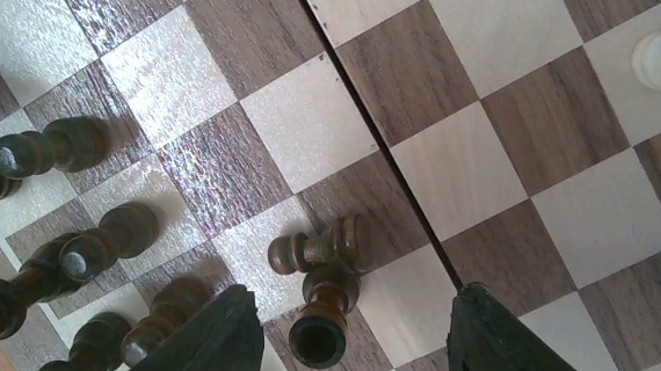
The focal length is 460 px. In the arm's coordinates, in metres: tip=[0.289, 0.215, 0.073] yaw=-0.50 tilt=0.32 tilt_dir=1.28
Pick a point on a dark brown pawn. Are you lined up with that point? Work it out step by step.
Dark brown pawn: pixel (128, 231)
Where the gripper would land: (359, 265)
Error right in the image ≈ -0.064 m
Error up in the image ≈ 0.006 m
Image right, in the arm's axes = (cos(yaw), sin(yaw)) = (cos(-0.50), sin(-0.50)) = (0.878, -0.479)
Image up, in the arm's axes = (-sin(yaw), cos(yaw)) = (0.479, 0.878)
Move = error right · image right + error up · image up = -0.064 · (0.878, -0.479) + 0.006 · (0.479, 0.878) = (-0.053, 0.036) m
Goal = tip + move = (0.289, 0.215) + (-0.053, 0.036) = (0.236, 0.251) m
Length of the move = √((-0.053)² + 0.036²) = 0.064 m
Lined up (within 0.02 m)? 0.064 ≥ 0.02, so no
